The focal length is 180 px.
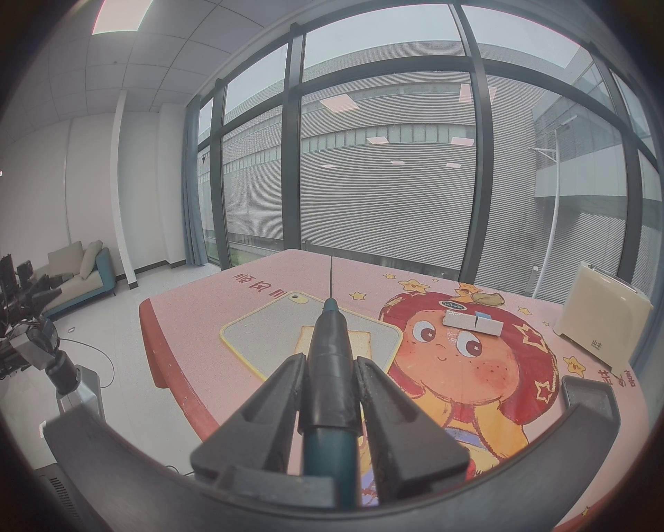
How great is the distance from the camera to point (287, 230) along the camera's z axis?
1627 mm

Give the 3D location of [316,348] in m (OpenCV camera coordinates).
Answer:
(-0.008, 0.045, 0.093)

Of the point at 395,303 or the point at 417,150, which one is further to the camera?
the point at 417,150

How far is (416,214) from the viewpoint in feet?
3.825

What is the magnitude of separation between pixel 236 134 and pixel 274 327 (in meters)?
2.571

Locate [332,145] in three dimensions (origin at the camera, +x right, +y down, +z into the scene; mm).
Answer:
(20, -992, 1313)

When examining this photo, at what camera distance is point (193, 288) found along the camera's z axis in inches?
16.02

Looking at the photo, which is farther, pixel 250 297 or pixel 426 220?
pixel 426 220

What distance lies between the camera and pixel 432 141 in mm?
949

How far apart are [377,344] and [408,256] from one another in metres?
1.159

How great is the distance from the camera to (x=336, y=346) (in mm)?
92

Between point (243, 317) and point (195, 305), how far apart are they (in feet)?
0.453

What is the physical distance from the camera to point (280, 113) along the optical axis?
1.401 meters

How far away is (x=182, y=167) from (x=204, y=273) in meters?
1.794

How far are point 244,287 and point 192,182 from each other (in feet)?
9.940

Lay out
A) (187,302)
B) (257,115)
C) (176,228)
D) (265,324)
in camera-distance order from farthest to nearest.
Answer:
(176,228) → (257,115) → (187,302) → (265,324)

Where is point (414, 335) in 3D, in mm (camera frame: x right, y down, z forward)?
(142, 117, 277)

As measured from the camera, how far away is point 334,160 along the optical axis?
135.2 centimetres

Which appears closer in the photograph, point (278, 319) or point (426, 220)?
point (278, 319)

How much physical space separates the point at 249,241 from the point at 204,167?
158.6 cm

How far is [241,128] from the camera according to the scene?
1736 mm

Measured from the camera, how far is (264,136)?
159.3 cm

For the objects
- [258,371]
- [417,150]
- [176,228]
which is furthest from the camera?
[176,228]
